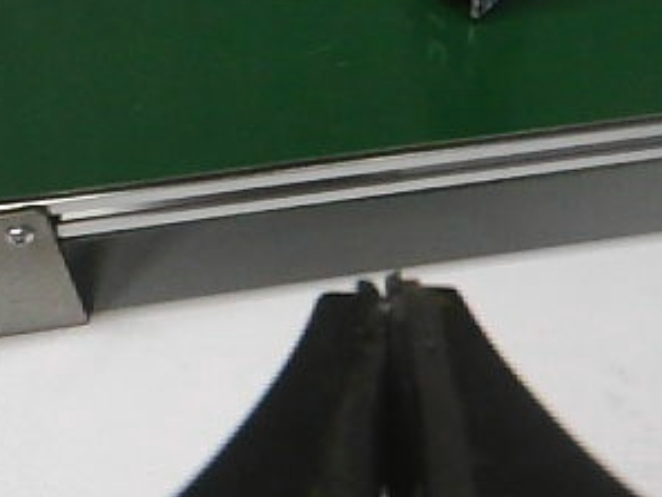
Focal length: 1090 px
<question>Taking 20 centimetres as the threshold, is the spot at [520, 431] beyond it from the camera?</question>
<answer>no</answer>
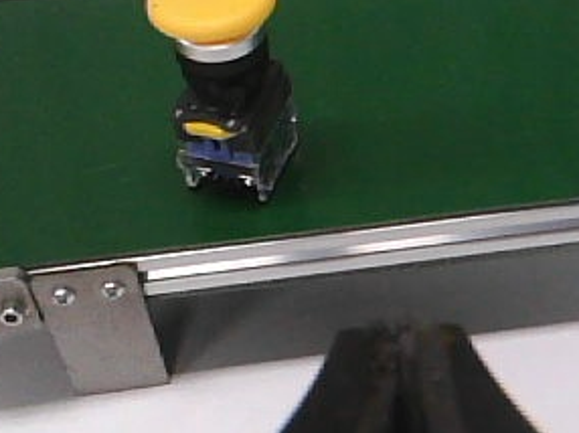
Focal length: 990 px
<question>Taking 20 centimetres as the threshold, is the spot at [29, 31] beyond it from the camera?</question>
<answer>yes</answer>
